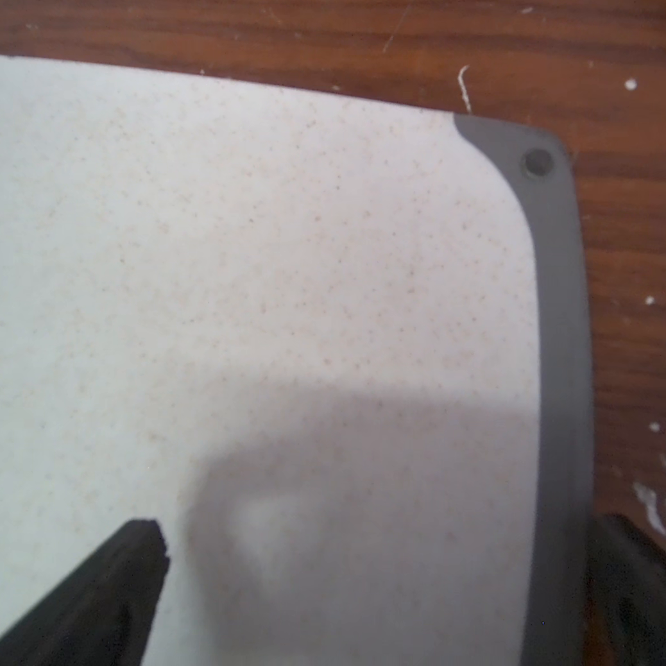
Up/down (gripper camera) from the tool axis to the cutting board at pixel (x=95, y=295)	up
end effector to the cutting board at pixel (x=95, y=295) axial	1.8 inches
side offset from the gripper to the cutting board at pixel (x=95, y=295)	3.0 inches to the left
